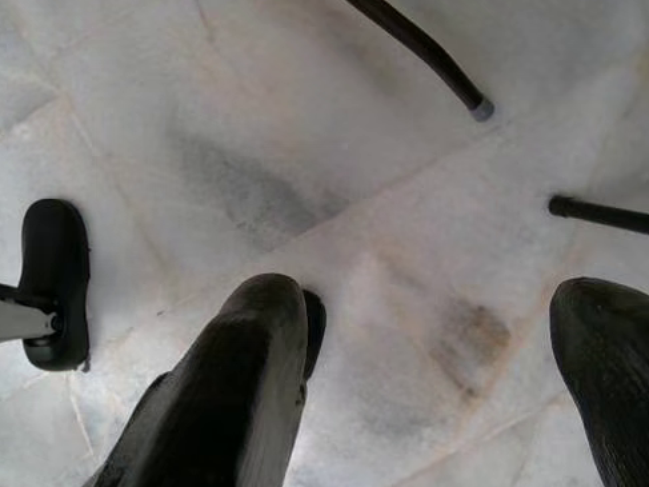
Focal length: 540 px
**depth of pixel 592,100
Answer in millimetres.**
631 millimetres

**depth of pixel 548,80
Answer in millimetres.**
632 millimetres

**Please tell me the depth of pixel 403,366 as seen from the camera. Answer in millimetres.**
641 millimetres

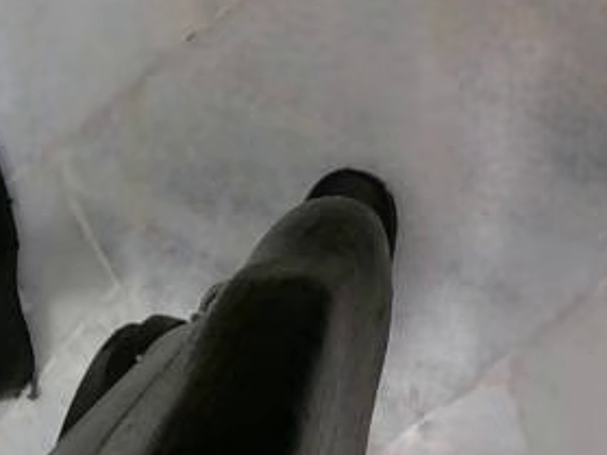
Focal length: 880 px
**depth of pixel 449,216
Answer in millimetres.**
628 millimetres

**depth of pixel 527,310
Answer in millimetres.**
627 millimetres

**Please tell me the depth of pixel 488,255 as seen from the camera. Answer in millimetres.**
627 millimetres

